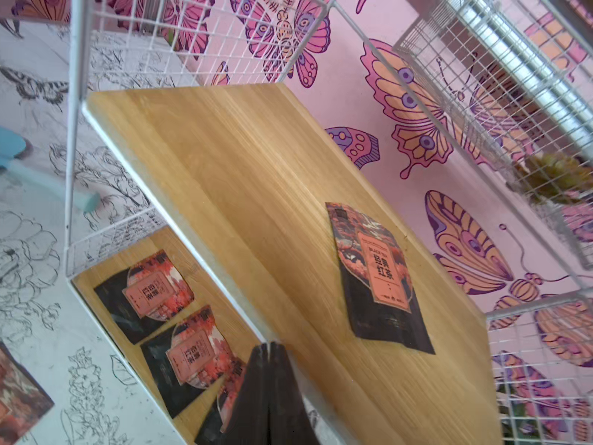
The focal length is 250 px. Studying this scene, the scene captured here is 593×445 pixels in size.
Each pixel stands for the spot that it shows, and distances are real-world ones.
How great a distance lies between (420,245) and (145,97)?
0.823ft

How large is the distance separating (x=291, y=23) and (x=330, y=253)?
1.552ft

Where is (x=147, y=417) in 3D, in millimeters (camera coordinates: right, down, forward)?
(-160, 193, 252)

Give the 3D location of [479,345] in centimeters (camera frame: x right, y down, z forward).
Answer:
(14.5, 9.2, 22.3)

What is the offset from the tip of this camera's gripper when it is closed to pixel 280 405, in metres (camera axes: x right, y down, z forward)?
(0.006, -0.004, -0.028)

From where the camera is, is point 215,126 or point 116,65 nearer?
point 215,126

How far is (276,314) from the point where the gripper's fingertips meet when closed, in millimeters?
22

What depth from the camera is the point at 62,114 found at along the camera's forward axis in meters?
0.34

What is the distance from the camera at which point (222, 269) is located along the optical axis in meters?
0.11

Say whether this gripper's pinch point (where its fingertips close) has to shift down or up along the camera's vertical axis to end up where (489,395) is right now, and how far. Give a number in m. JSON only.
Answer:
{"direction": "down", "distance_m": 0.062}

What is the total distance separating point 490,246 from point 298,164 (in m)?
0.43

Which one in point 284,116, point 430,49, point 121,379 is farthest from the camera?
point 430,49

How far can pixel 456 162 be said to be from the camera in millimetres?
438

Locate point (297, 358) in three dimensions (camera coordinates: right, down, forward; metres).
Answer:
(-0.001, 0.055, 0.111)

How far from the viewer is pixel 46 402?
0.21 m

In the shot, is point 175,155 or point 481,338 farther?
point 481,338

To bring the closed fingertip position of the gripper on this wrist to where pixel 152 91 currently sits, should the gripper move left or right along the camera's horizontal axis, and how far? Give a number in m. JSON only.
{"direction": "left", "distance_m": 0.071}

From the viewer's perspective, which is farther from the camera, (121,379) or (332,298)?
(121,379)

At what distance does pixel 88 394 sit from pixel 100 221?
18.6cm

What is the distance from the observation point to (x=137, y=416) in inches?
9.71

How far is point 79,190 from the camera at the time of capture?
0.28 metres

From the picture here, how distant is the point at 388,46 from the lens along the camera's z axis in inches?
16.37

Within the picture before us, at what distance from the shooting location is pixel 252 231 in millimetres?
131

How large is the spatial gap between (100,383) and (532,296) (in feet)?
2.07

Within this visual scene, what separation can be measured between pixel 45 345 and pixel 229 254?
0.872 ft

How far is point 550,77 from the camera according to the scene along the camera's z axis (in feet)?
1.10

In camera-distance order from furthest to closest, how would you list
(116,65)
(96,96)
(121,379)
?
1. (116,65)
2. (121,379)
3. (96,96)
